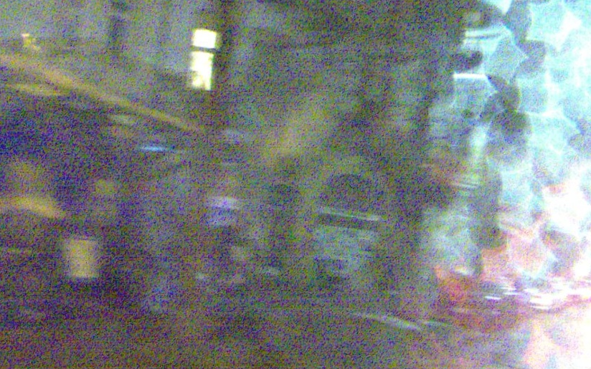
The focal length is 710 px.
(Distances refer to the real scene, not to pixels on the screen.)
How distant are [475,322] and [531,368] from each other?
20.4 feet

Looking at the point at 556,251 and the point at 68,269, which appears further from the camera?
the point at 556,251

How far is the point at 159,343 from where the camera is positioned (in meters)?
7.40

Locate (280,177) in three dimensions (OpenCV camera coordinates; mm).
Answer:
(-529, -209, 23680)

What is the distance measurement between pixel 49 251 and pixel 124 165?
2.82 m

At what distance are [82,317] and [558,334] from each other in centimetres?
1452

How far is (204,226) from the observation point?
7.86 metres

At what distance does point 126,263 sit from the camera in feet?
33.1

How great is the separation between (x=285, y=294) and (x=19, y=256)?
11.3 meters

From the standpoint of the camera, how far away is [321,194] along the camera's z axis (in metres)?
24.6

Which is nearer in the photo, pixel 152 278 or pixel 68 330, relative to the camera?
pixel 68 330

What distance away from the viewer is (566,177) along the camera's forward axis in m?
69.3

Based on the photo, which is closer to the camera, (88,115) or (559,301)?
(88,115)

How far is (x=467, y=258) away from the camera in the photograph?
33.8 m

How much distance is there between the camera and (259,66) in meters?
7.53

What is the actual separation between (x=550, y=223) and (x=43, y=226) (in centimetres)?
5794

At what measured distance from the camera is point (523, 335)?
58.1 ft

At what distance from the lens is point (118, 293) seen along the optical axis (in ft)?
34.2

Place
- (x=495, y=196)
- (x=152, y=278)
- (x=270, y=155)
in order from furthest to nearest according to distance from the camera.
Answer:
(x=495, y=196)
(x=270, y=155)
(x=152, y=278)

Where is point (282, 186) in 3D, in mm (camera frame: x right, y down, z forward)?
(-424, 97, 24120)

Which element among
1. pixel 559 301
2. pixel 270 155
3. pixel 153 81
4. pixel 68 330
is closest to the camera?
pixel 68 330

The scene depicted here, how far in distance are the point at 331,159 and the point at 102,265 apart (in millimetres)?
16235

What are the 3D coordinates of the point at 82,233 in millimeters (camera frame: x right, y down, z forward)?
(-2624, 584, 8645)
